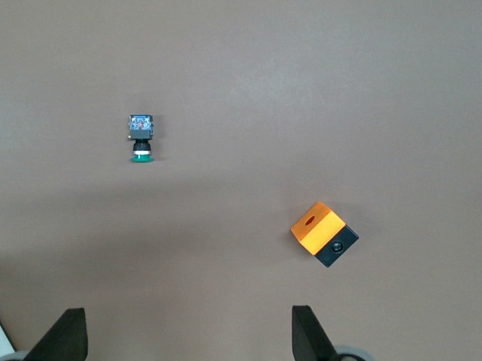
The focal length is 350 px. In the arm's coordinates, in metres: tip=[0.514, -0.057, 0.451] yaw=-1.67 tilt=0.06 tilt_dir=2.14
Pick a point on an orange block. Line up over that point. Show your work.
Orange block: at (320, 224)
Where the gripper would land: (216, 179)
Offset right in the picture ≈ 0.165 m
Offset up in the picture ≈ -0.064 m
Picture right, in the arm's axes = (cos(yaw), sin(yaw)) = (cos(-1.67), sin(-1.67)) = (-0.099, -0.995)
Picture up, in the arm's axes = (-sin(yaw), cos(yaw)) = (0.995, -0.099)
Move = offset right × picture right + offset up × picture up = 0.165 × (-0.099, -0.995) + (-0.064) × (0.995, -0.099) = (-0.080, -0.158) m
New position = tip + move = (0.514, -0.057) + (-0.080, -0.158) = (0.434, -0.215) m
Distance to move = √((-0.080)² + (-0.158)²) = 0.177 m
Lined up before the move (within 0.02 m)? 0.177 ≥ 0.02, so no
